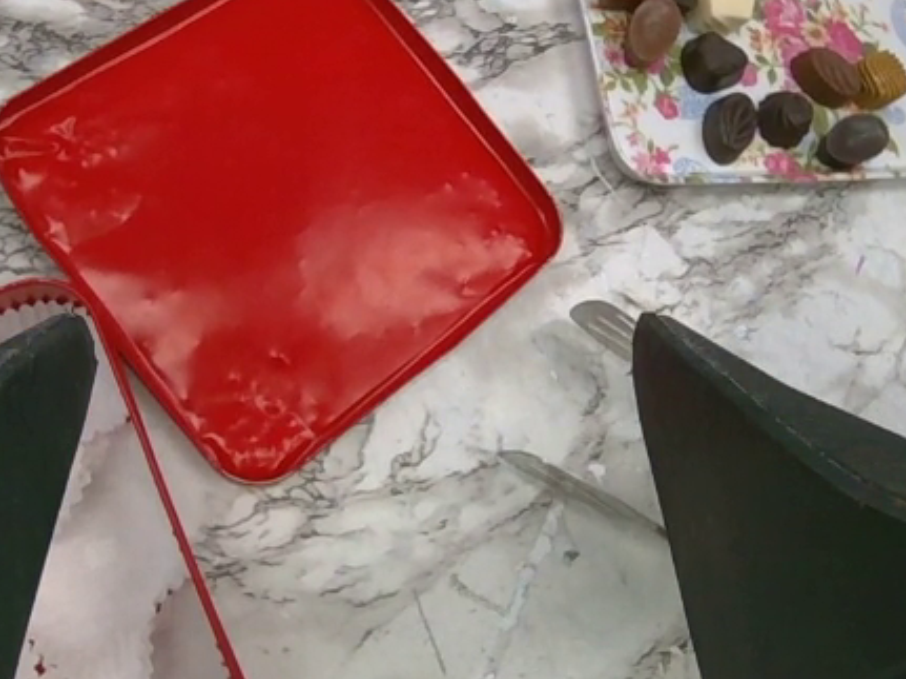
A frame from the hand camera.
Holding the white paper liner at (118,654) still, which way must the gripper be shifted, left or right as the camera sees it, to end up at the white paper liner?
left
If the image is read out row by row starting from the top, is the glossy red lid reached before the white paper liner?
yes
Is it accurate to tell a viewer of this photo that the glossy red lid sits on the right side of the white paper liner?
yes
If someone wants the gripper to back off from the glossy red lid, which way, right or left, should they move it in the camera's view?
right
